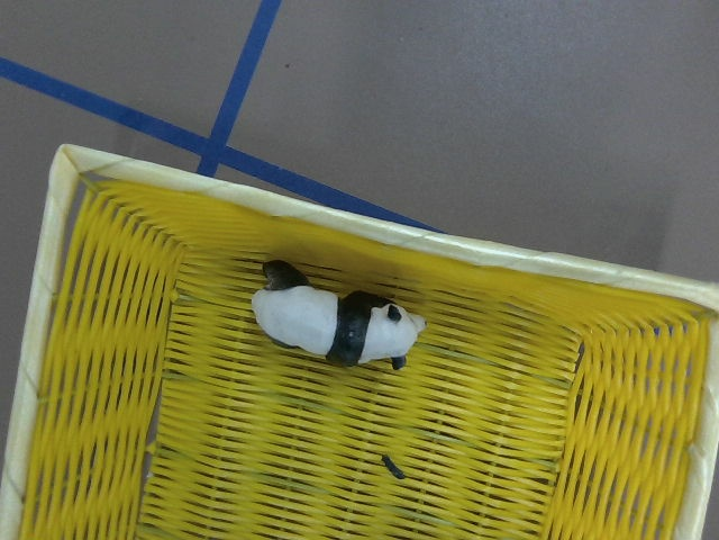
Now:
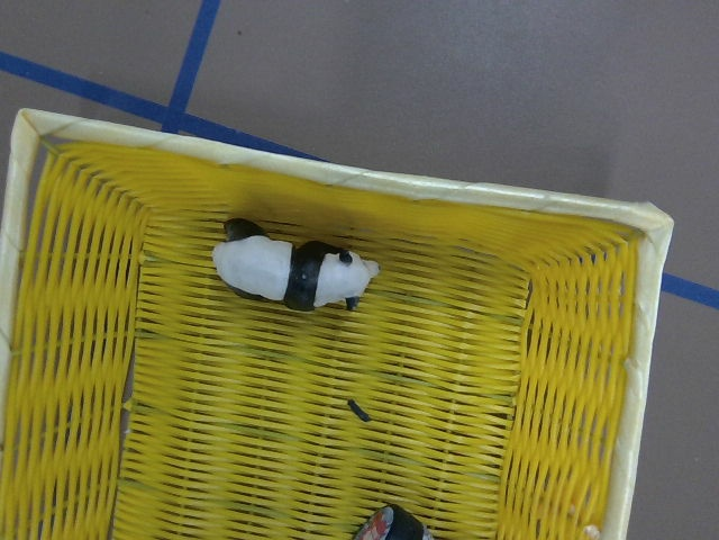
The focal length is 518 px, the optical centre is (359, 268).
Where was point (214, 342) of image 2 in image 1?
[244, 387]
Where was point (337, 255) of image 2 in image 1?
[384, 310]
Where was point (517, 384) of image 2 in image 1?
[561, 449]
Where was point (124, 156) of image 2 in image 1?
[167, 198]
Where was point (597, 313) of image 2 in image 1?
[658, 389]
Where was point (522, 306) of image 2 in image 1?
[571, 369]
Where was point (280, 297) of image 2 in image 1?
[323, 352]
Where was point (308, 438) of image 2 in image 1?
[337, 492]
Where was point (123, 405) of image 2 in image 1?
[146, 448]
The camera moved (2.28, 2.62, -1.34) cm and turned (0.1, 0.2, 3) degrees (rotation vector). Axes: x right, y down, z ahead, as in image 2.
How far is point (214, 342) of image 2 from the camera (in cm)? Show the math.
In image 1: (244, 387)
Lens distortion: small
With the camera's turn undone = (244, 387) rotated by (-0.1, -0.2, -3) degrees = (248, 394)
Parallax in y = 394 - 342 = 52 px
Pixels from centre = 394 - 268 = 126 px
Depth = (focal length * move down - pixels from centre * move ahead) / parallax = (518 * 2.62 - 126 * (-1.34)) / 52 = (1357.16 - (-168.84)) / 52 = 1526 / 52 = 29.3 cm
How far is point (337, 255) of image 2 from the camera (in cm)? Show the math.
In image 1: (384, 310)
Lens distortion: small
With the camera's turn undone = (384, 310) rotated by (-0.1, -0.2, -3) degrees = (384, 310)
Parallax in y = 310 - 255 = 55 px
Pixels from centre = 310 - 268 = 42 px
Depth = (focal length * move down - pixels from centre * move ahead) / parallax = (518 * 2.62 - 42 * (-1.34)) / 55 = (1357.16 - (-56.28)) / 55 = 1413.44 / 55 = 25.7 cm
